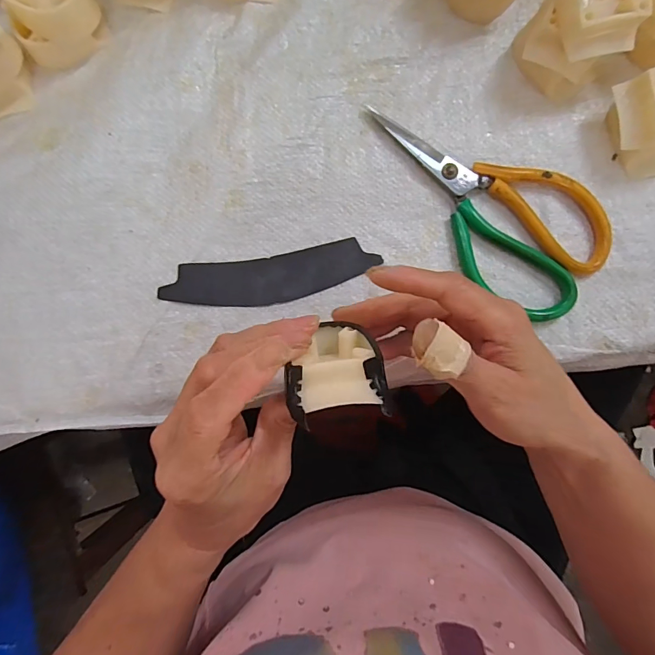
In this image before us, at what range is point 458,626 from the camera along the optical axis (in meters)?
0.222

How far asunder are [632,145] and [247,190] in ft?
0.869

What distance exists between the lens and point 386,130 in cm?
28.8

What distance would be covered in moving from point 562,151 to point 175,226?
287mm

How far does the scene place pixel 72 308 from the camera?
0.288 m

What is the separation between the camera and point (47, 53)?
0.286 m

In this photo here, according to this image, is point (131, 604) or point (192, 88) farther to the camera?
point (192, 88)

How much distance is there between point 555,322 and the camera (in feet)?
0.927

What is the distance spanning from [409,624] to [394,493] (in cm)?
11.9

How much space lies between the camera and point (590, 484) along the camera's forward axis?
8.74 inches

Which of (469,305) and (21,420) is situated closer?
(469,305)

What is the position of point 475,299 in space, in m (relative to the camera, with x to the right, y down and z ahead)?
(0.071, -0.015, 0.193)

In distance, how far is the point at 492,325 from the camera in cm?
19.3

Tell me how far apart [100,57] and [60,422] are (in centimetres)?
27.4

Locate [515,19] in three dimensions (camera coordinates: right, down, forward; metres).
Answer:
(0.143, -0.235, 0.288)

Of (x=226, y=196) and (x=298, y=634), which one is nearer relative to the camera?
(x=298, y=634)

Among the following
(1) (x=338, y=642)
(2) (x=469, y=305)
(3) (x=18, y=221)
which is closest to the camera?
(2) (x=469, y=305)

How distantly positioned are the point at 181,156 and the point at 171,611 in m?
0.289

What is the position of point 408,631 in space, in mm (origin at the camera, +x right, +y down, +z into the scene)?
(42, 154, 221)

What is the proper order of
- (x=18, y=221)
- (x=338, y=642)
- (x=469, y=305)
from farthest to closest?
(x=18, y=221) > (x=338, y=642) > (x=469, y=305)

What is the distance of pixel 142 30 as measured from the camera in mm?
293

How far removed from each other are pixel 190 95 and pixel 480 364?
279 millimetres

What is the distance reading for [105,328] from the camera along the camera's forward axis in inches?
11.43
